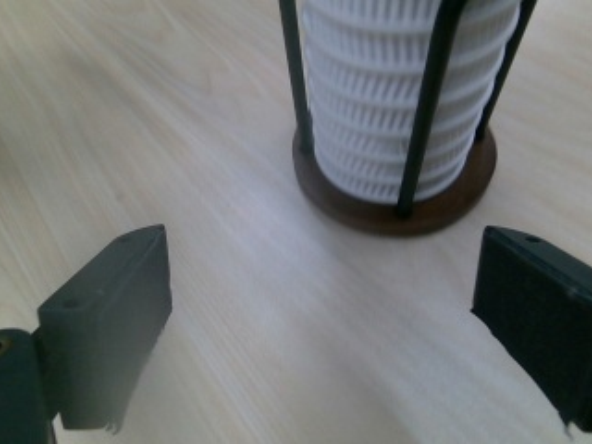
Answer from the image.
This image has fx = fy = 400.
Distance of the spot at (291,49) from the lens, in cm? Digits only. -> 16.7
Would the spot at (446,182) be farther from the viewpoint than the spot at (178,132)? Reply YES or NO. -> NO
Can you tell how much farther the camera is from the spot at (43,208) than from the spot at (300,387), in cm? Digits only. -> 6.3
Could you work out the distance between the spot at (178,132) and the spot at (267,128), in cm? Digits only. -> 5.8
